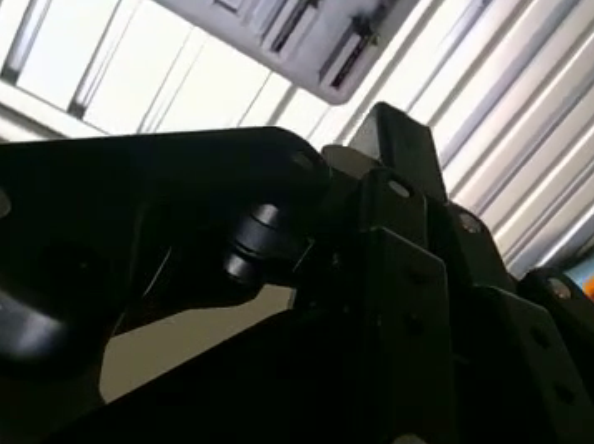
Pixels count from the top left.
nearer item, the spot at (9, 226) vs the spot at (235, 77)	spot at (9, 226)
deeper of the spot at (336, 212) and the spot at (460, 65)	spot at (460, 65)
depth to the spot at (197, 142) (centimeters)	10
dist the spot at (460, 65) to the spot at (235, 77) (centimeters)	13
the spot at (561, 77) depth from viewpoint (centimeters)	35
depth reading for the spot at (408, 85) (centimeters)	36
